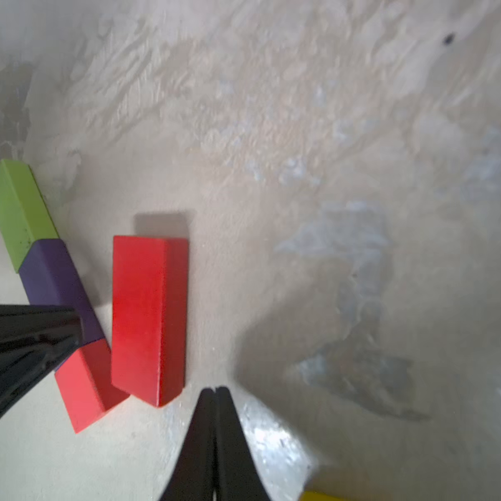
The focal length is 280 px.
For the long red block at (151,261) versus the purple block at (48,274), the deeper object is the purple block.
In real life, the long red block at (151,261) is about 6 cm long.
